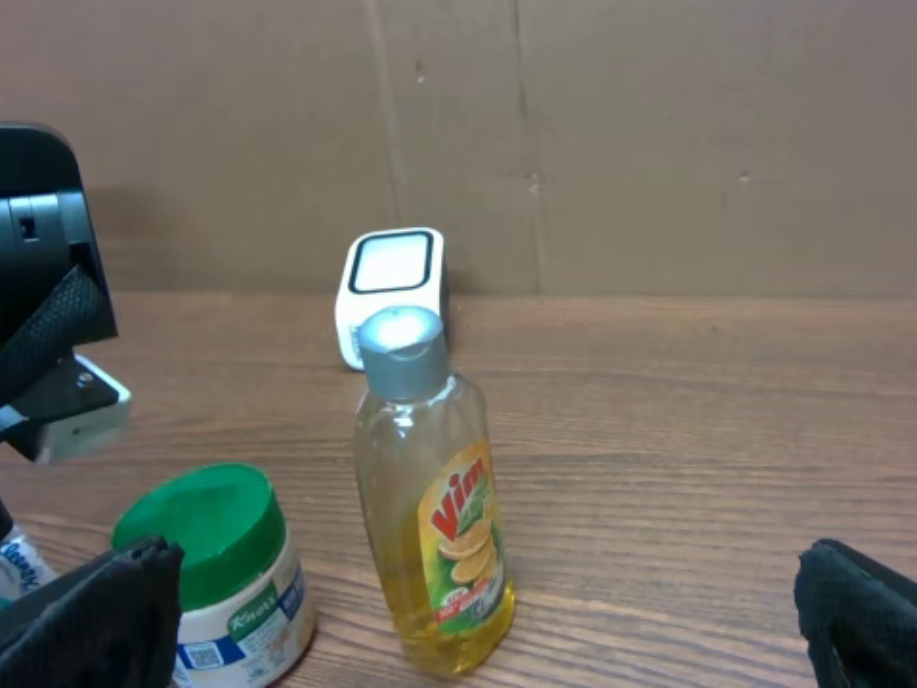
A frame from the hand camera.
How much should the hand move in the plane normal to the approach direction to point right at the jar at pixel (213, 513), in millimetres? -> left: 120 millimetres, down: 98 millimetres
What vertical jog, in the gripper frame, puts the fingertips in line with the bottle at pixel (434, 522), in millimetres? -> down: 87 millimetres
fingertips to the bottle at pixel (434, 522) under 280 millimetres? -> yes
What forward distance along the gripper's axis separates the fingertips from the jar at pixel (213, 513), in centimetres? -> 12.9 centimetres
